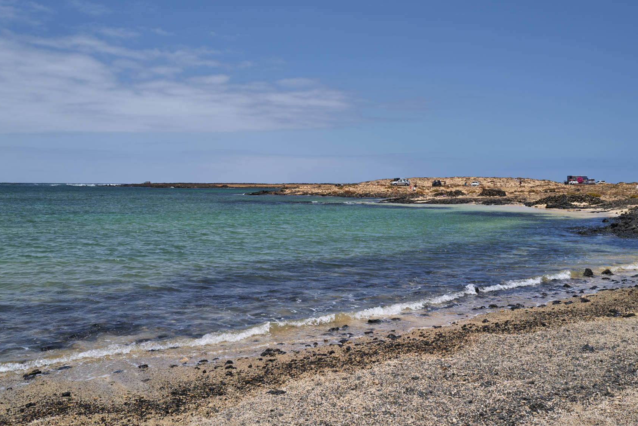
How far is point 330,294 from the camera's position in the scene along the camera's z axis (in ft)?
45.7

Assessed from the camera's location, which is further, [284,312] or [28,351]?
[284,312]

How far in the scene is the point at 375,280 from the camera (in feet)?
52.8

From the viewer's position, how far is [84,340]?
32.0 ft

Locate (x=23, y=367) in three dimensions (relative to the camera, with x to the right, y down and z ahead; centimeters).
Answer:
(-564, 294, 831)

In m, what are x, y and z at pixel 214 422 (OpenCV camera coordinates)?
(-1.44, 2.89, 5.93)

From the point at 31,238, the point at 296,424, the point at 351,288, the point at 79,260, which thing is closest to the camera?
the point at 296,424

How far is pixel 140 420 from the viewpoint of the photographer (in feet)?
20.0

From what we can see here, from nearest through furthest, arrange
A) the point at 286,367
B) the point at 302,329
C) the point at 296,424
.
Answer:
the point at 296,424 → the point at 286,367 → the point at 302,329

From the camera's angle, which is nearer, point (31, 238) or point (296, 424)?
point (296, 424)

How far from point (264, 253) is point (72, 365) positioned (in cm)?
1382

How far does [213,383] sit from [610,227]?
112 ft

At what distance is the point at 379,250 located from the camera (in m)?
23.2

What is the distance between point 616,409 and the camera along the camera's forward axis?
5.78 metres

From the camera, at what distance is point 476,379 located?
694 cm

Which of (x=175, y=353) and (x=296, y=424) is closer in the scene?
(x=296, y=424)

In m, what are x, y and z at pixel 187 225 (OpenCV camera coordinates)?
(-11.42, 1.07, 37.36)

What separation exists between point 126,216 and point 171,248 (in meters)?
26.3

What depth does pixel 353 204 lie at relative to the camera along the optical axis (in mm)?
73150

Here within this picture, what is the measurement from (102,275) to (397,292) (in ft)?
36.2

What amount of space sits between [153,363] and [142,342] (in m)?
1.40

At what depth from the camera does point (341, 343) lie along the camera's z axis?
942 centimetres

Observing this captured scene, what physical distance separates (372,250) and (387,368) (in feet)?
51.3
